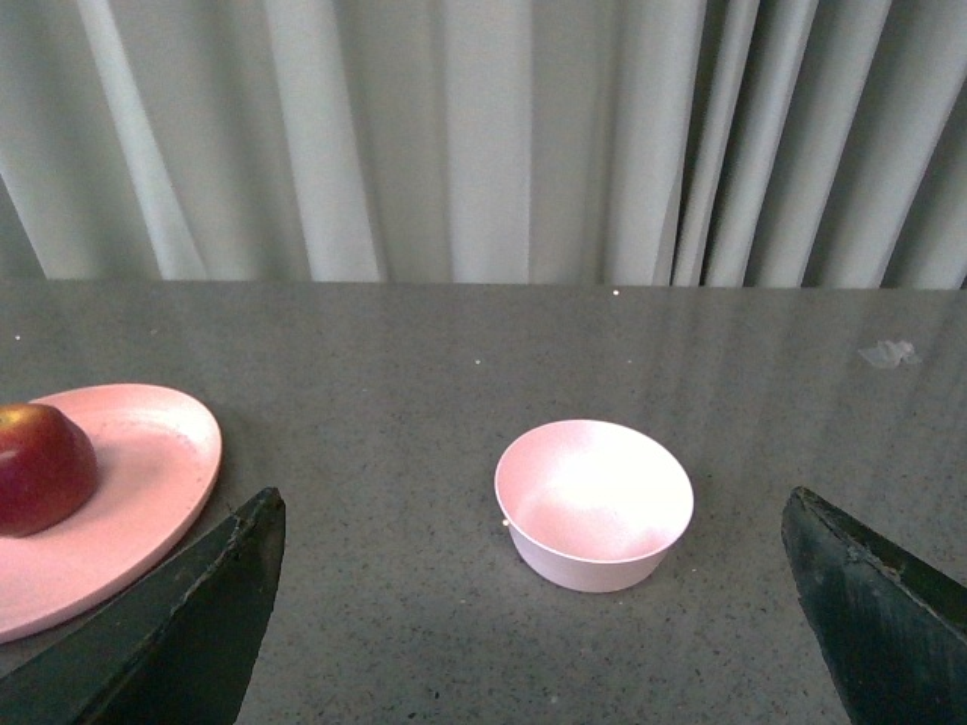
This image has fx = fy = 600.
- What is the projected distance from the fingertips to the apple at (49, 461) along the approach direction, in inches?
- 9 inches
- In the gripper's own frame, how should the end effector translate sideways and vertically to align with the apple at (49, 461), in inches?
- Left by 12 inches; down by 7 inches
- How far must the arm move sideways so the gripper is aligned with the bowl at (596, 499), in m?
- Right by 0.07 metres
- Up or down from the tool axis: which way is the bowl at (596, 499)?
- Down
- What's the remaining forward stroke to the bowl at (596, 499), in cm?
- 25 centimetres
